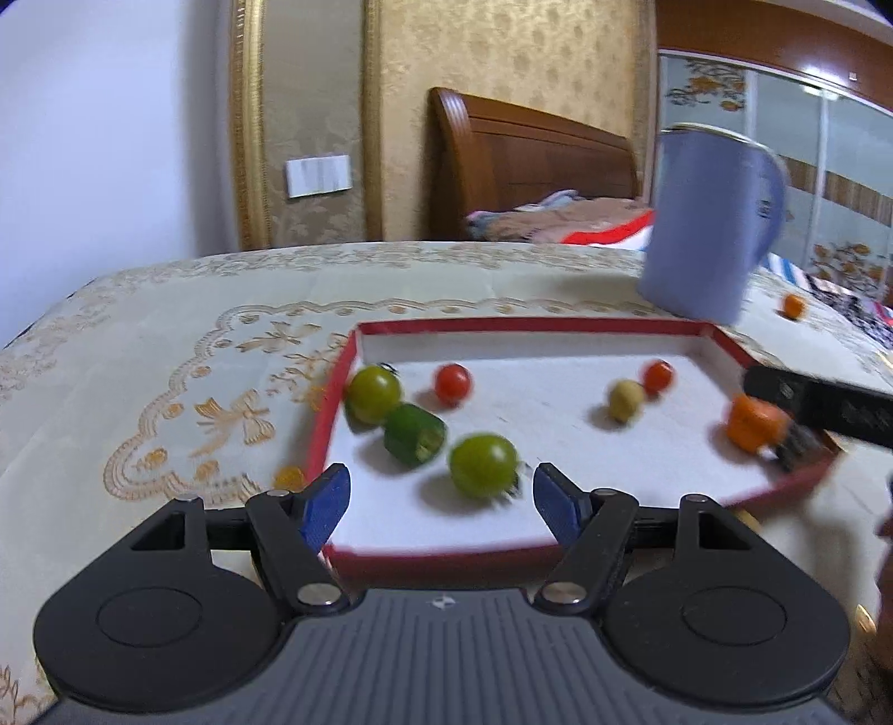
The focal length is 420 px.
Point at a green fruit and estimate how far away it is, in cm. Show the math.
Pixel: (481, 462)
Endpoints: (451, 474), (517, 457)
Apparent size = sqrt((517 - 451)^2 + (474 - 457)^2) = 68 px
True size ≈ 3.3 cm
Depth = focal length * true size / apparent size = 420 * 3.3 / 68 = 20.4 cm
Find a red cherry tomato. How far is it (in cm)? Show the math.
Pixel: (451, 378)
Endpoints: (452, 363), (452, 405)
Apparent size = 405 - 363 = 42 px
True size ≈ 2.7 cm
Depth = focal length * true size / apparent size = 420 * 2.7 / 42 = 27.0 cm
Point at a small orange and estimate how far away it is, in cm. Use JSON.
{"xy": [795, 305], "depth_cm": 44.9}
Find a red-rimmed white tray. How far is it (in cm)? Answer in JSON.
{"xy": [544, 373], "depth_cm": 30.9}
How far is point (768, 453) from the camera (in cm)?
22.4
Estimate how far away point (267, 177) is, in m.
0.792
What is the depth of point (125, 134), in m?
0.567
